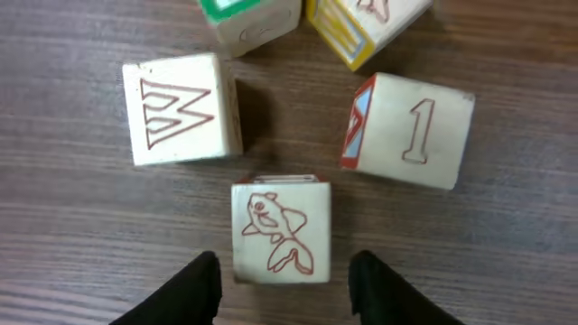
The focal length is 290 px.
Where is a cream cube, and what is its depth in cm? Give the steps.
Location: (410, 118)
Edges: (397, 178), (418, 81)
Span in the image = sqrt((418 - 397)**2 + (178 - 81)**2) = 99 px
True span ~ 2.9 cm
Distance from the camera = focal length * true span / span in the image = 290 * 2.9 / 99 = 8.5 cm
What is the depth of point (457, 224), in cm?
11.8
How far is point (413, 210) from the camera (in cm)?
11.8
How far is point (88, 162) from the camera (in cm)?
11.7
